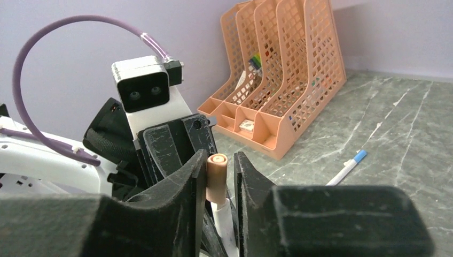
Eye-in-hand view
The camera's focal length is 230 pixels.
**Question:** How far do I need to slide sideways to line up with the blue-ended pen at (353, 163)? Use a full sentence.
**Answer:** Relative to the jaws, the side-to-side position of the blue-ended pen at (353, 163) is 25.2 cm right.

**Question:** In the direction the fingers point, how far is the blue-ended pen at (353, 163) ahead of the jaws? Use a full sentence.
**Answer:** The blue-ended pen at (353, 163) lies ahead of the gripper tips, along the gripper axis, by 16.3 cm.

